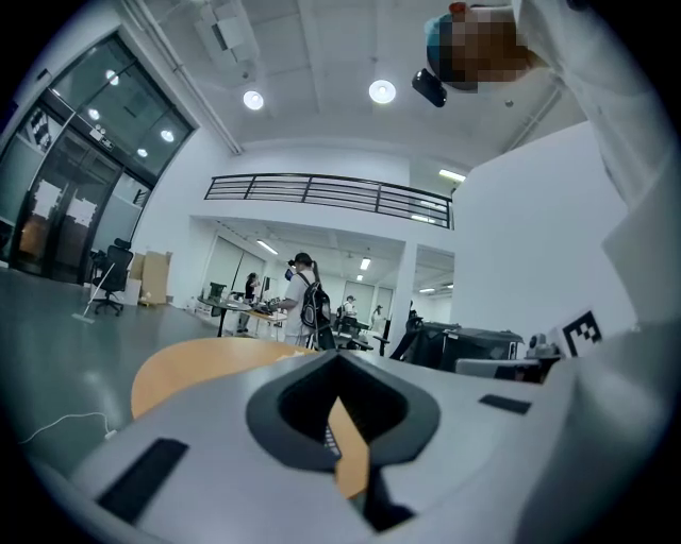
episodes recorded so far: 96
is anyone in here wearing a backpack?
yes, someone is
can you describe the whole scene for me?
it's a wide fisheye view of a bright, white-walled room with a high ceiling and a balcony with dark railings. a few people are around desks in the background, one of them wearing a backpack, and there's a glass door and an office chair on the left. part of a person in white is close to the camera at the upper right, with their face blurred out.
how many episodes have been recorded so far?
96 episodes have been recorded so far.
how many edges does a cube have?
a cube has 12 edges.
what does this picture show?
a fisheye view of a large white workspace with people at desks beneath a railed balcony.
How far is pixel (378, 156) from me, looking through this camera?
3.22 m
